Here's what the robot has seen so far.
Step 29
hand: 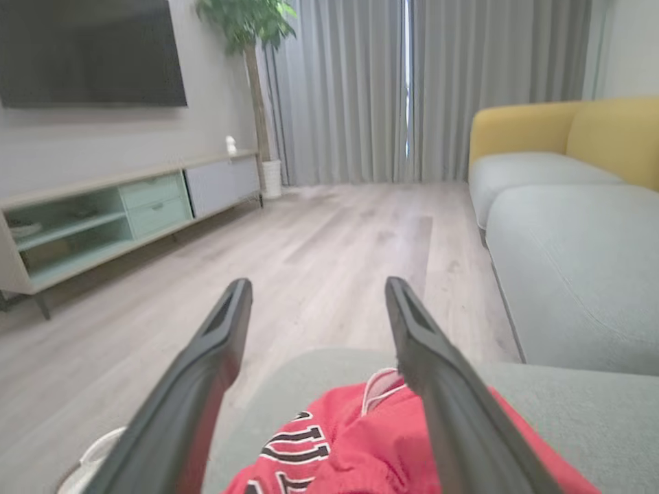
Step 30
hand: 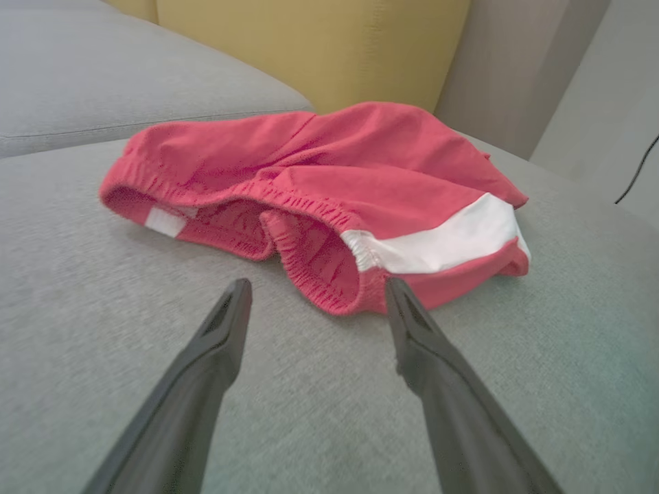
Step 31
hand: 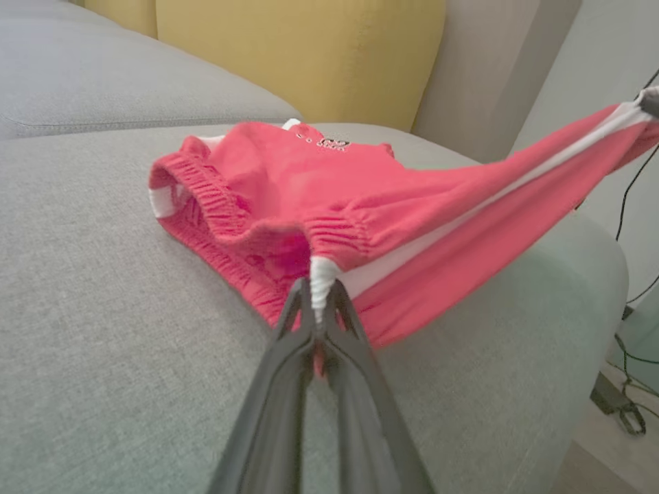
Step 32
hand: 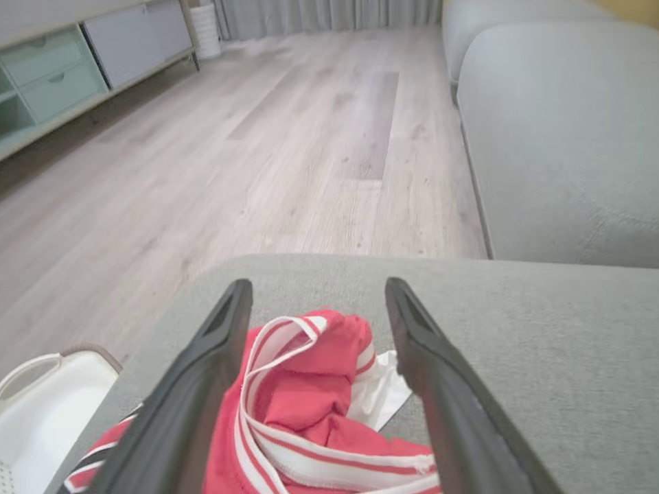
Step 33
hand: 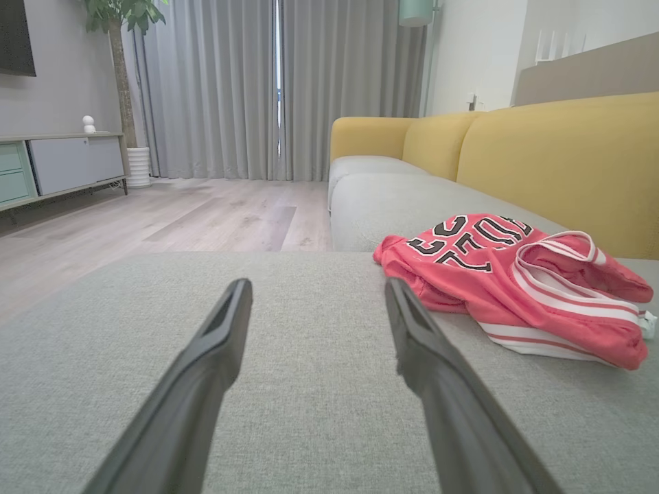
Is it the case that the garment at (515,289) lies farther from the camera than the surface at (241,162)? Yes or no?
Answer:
No.
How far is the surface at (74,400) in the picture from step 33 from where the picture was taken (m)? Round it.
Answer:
0.2 meters.
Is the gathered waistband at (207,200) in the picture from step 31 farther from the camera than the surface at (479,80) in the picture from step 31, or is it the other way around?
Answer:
The surface at (479,80) in the picture from step 31.
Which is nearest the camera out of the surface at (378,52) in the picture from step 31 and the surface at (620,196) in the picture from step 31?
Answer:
The surface at (378,52) in the picture from step 31.
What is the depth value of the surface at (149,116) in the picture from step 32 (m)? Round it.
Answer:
1.9 meters.
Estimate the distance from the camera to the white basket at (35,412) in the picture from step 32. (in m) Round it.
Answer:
0.5 meters.
